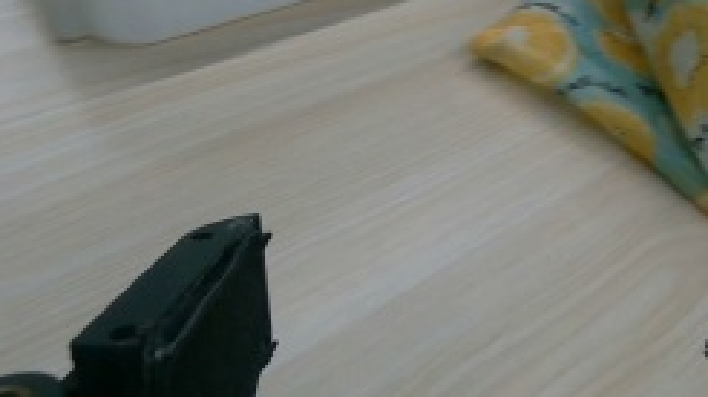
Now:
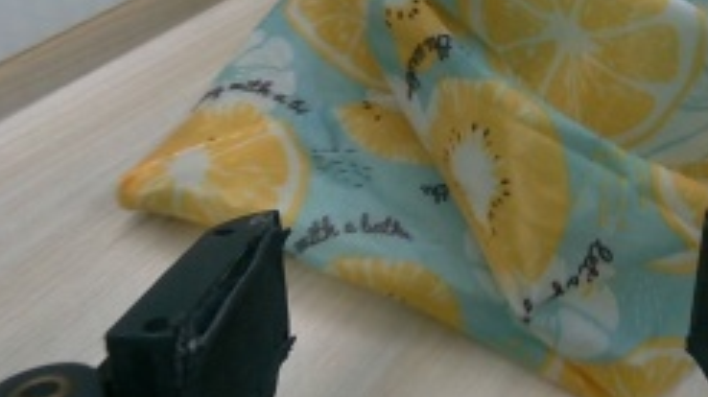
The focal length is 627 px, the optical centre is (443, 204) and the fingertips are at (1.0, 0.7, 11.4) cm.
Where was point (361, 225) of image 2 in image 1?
[605, 86]
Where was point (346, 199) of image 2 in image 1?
[598, 72]
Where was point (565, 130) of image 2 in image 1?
out of view
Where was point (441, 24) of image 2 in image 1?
out of view
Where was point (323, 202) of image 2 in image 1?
[586, 69]
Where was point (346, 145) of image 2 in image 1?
[598, 48]
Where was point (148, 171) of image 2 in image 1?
[492, 33]
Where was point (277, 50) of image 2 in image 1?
out of view
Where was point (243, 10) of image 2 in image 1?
out of view
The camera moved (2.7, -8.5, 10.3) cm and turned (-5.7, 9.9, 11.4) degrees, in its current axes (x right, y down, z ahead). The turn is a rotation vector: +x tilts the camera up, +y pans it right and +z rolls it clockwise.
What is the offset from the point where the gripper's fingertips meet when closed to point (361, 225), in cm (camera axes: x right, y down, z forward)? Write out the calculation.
In image 1: (605, 86)
Lens distortion: small
Without the rotation = (605, 86) rotated by (5.7, -9.9, -11.4) degrees = (464, 5)
Parallax in y = 5 - 225 = -220 px
Pixels from centre = 5 - 204 = -199 px
Depth = (focal length * move down - pixels from centre * move ahead) / parallax = (627 * (-8.5) - (-199) * 10.3) / (-220) = (-5329.5 - (-2049.7)) / (-220) = -3279.8 / (-220) = 14.9 cm
Right of the camera = (x - centre x) * depth / focal length = (361 - 443) * 14.9 / 627 = -1.9 cm
Down from the camera = (y - centre y) * depth / focal length = (225 - 204) * 14.9 / 627 = 0.5 cm
Offset = (right, down, depth) - fingertips = (-1.9, 0.5, 14.9) - (1.0, 0.7, 11.4) = (-2.9, -0.2, 3.5) cm
Would closing now pinch that exact spot? no
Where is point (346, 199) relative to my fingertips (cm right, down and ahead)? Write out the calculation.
In image 1: (598, 72)
Lens distortion: small
Without the rotation = (598, 72) rotated by (5.7, -9.9, -11.4) degrees = (455, -8)
Parallax in y = -8 - 199 = -207 px
Pixels from centre = -8 - 204 = -212 px
Depth = (focal length * move down - pixels from centre * move ahead) / parallax = (627 * (-8.5) - (-212) * 10.3) / (-207) = (-5329.5 - (-2183.6)) / (-207) = -3145.9 / (-207) = 15.2 cm
Right of the camera = (x - centre x) * depth / focal length = (346 - 443) * 15.2 / 627 = -2.4 cm
Down from the camera = (y - centre y) * depth / focal length = (199 - 204) * 15.2 / 627 = -0.1 cm
Offset = (right, down, depth) - fingertips = (-2.4, -0.1, 15.2) - (1.0, 0.7, 11.4) = (-3.4, -0.8, 3.8) cm
Would closing now pinch that exact spot? no
